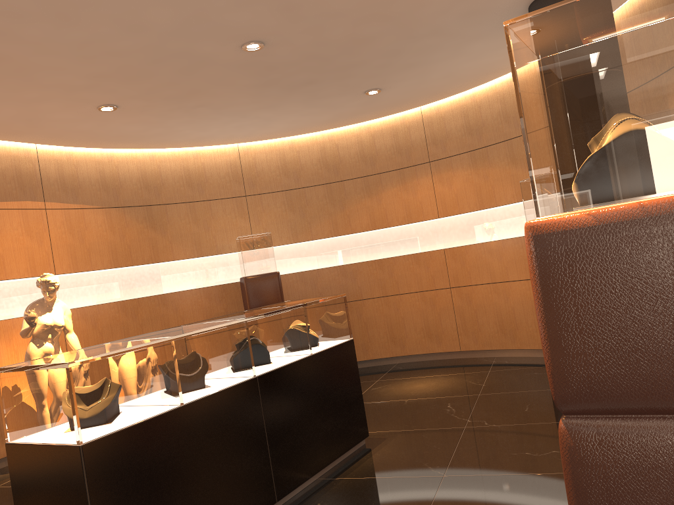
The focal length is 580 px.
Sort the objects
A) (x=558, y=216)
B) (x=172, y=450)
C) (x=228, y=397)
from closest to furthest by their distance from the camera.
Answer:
(x=558, y=216), (x=172, y=450), (x=228, y=397)

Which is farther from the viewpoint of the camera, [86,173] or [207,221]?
[207,221]

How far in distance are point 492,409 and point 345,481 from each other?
174cm

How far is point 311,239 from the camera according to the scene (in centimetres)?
810

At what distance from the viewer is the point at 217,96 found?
5828 millimetres

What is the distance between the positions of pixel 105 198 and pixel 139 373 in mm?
4759

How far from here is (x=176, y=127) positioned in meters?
6.70

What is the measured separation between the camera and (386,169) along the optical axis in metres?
7.89

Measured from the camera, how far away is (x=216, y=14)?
4046 mm

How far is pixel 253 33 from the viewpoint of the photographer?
4463mm

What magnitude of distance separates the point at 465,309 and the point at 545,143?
6.25 metres

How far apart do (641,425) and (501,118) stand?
6053mm

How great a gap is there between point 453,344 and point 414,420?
262 centimetres

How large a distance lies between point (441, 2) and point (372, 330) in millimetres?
4656

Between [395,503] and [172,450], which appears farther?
[395,503]

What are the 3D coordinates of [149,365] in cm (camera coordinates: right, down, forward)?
(-96, 58, 298)

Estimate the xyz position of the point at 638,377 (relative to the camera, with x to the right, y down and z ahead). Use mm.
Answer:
(683, 282, 1320)

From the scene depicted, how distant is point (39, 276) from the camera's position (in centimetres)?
636

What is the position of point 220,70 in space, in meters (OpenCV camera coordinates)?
(-1.02, -1.60, 5.12)

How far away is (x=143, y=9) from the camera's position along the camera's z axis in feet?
12.5

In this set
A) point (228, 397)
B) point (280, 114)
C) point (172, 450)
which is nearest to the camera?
point (172, 450)

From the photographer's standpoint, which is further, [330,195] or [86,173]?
[330,195]

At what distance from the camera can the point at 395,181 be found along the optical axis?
25.7 feet
